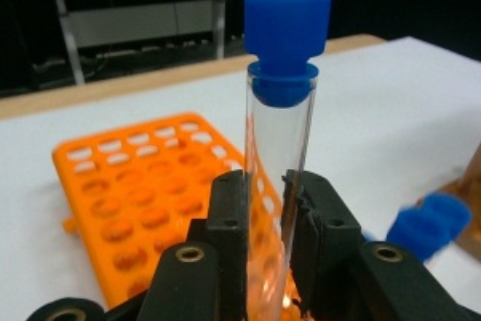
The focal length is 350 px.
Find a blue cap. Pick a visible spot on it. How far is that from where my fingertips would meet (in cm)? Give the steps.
Where the fingertips would meet: at (264, 212), depth ≈ 11.4 cm
Blue cap: at (285, 19), depth ≈ 5.5 cm
Ahead = object depth - fingertip depth = 5.5 - 11.4 = -5.9 cm
Right of the fingertips ≈ -0.2 cm
Down from the fingertips ≈ -3.4 cm
Total distance = sqrt(ahead^2 + right^2 + down^2) = sqrt((-5.9)^2 + (-0.2)^2 + (-3.4)^2) = 6.8 cm
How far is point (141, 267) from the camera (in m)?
0.183
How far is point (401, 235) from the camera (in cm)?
10.9
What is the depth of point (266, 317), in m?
0.092
